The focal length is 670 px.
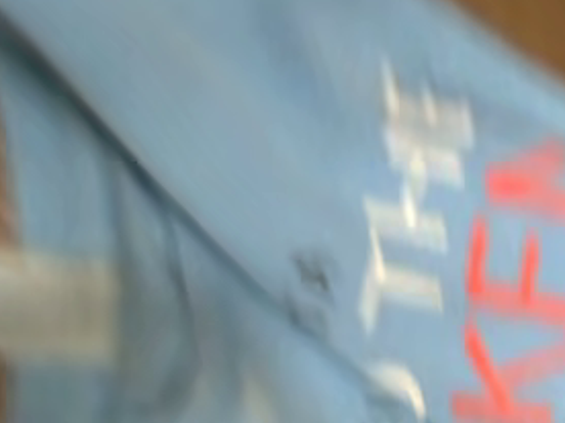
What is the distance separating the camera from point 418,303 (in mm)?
243

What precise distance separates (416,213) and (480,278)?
0.129ft

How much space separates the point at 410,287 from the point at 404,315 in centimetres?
1.1

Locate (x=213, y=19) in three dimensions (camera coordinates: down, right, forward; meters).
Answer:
(-0.059, -0.020, 0.219)

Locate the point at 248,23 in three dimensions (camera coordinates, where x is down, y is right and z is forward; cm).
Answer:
(-6.0, -1.0, 22.4)

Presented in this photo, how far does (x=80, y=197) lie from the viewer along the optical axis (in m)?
0.202

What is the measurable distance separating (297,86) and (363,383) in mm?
105

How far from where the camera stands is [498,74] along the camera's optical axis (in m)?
0.262

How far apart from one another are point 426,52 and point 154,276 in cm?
12.8

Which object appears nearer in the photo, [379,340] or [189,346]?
[189,346]

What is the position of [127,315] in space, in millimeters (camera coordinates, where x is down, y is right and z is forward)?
(31, -45, 205)

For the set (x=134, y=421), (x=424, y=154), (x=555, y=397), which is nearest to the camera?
(x=134, y=421)

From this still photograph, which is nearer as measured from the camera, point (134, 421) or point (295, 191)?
point (134, 421)

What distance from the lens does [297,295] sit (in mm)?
225

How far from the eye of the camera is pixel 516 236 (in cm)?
26.3

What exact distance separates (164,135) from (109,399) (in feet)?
0.262

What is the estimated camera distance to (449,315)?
248 millimetres

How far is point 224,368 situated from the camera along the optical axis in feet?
0.705

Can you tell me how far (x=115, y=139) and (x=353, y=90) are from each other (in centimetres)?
8.1

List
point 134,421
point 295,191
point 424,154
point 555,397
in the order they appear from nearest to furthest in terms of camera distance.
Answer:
point 134,421 → point 295,191 → point 424,154 → point 555,397

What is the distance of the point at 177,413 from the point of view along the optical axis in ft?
0.685

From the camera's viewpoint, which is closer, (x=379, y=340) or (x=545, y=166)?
(x=379, y=340)

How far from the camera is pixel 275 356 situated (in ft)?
0.725
